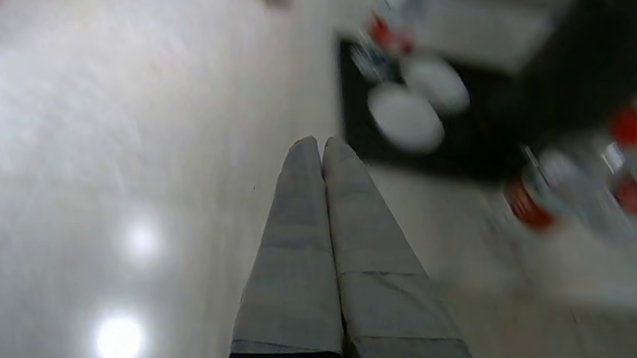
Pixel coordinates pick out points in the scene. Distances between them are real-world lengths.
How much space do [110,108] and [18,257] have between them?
638 millimetres

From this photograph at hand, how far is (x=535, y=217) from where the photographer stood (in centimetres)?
52.4

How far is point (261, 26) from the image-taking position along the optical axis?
2149 millimetres

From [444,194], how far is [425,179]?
0.032m

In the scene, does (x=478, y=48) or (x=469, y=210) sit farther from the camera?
(x=478, y=48)

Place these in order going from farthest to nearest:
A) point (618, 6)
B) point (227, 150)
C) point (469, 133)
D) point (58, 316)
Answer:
point (227, 150) → point (58, 316) → point (469, 133) → point (618, 6)

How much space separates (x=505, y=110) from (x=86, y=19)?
184.9 centimetres

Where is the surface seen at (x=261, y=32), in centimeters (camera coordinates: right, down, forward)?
(-26.9, -68.2, 211.9)

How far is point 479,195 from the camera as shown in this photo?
63.7 centimetres

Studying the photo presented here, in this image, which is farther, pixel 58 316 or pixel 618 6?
pixel 58 316

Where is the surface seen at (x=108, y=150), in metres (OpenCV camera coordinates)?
(-0.726, -0.100, 1.525)

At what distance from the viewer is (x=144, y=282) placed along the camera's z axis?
1.292 meters

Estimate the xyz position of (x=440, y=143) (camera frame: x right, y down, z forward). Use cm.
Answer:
(17.0, -5.1, 66.6)

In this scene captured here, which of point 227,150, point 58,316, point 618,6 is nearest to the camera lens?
point 618,6

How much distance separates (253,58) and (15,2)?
1.030m

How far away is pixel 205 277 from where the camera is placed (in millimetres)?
1356

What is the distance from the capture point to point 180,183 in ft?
5.005

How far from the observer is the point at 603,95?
1.792 feet

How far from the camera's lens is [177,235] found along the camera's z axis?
1.410 meters

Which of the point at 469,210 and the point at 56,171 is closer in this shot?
the point at 469,210

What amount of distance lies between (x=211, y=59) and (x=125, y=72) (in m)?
0.362

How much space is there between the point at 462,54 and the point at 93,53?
1.528m

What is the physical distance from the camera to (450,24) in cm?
86.9
